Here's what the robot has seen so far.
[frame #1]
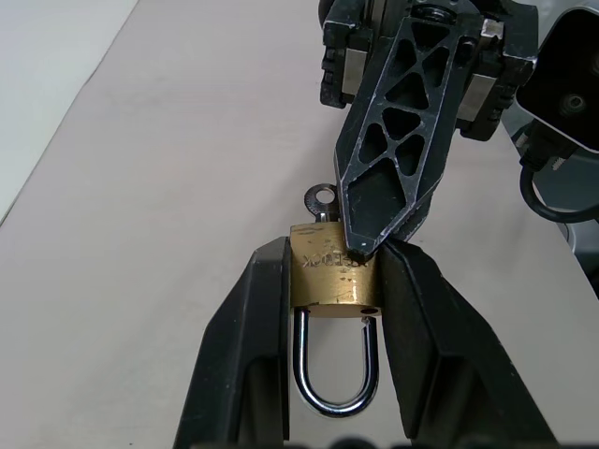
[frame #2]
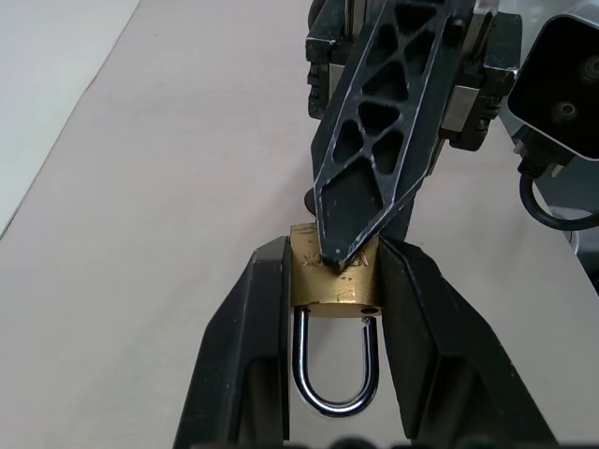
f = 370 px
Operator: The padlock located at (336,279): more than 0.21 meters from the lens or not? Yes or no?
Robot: no
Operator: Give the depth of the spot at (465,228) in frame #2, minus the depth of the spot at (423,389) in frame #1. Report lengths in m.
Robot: 0.188
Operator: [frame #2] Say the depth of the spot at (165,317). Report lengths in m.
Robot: 0.221
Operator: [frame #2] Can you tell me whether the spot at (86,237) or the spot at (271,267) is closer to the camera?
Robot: spot at (271,267)
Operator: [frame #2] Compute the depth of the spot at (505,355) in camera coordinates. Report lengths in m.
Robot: 0.065
